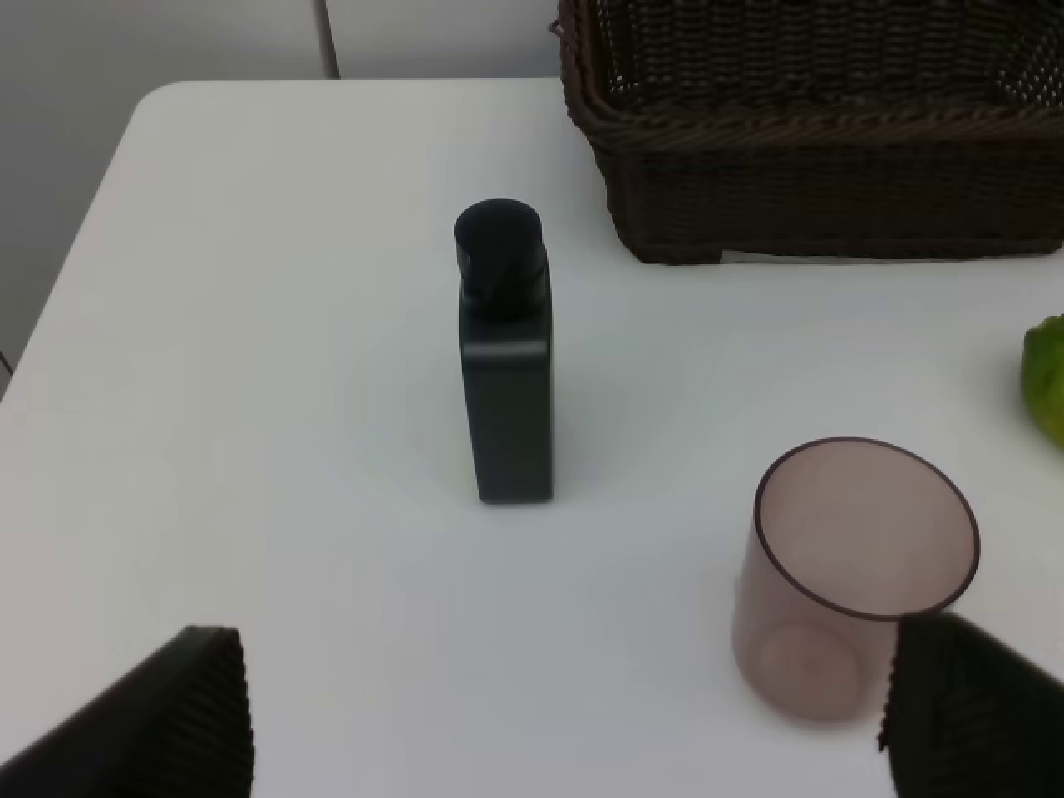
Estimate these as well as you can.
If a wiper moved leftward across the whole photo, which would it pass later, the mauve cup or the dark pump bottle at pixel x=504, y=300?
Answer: The dark pump bottle
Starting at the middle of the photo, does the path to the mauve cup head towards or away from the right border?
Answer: Towards
